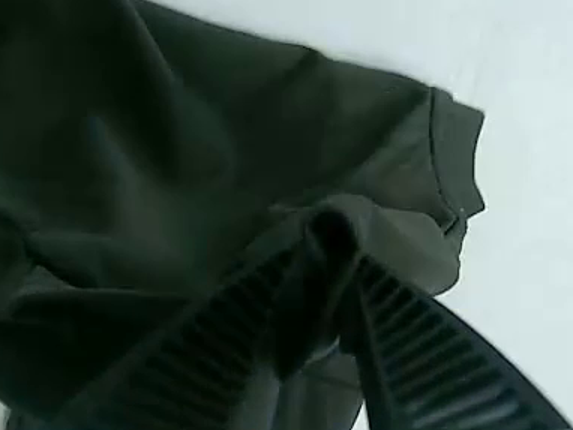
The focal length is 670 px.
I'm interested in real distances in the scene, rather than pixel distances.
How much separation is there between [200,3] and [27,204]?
10.4 centimetres

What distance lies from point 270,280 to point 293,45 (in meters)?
0.182

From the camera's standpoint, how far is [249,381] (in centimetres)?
9.9

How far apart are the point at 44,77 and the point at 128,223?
2.52 inches

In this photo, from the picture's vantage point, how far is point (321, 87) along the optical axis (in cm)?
27.9

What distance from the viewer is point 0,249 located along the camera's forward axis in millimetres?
255

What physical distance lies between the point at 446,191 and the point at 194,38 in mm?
122

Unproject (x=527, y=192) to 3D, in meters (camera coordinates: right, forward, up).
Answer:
(0.111, 0.302, 0.010)

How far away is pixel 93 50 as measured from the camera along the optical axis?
26.7 centimetres

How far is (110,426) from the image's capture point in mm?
88

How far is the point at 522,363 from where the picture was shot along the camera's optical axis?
0.299 meters

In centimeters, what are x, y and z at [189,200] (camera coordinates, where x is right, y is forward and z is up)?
(-3.8, 27.2, 0.6)

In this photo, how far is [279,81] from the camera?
27.8cm

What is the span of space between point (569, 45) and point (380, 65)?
9.6cm

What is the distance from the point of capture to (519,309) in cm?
30.0

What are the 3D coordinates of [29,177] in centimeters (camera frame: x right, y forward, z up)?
(-9.3, 26.1, 1.4)

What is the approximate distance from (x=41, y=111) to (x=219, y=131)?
0.215ft

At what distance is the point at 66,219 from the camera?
0.260 meters
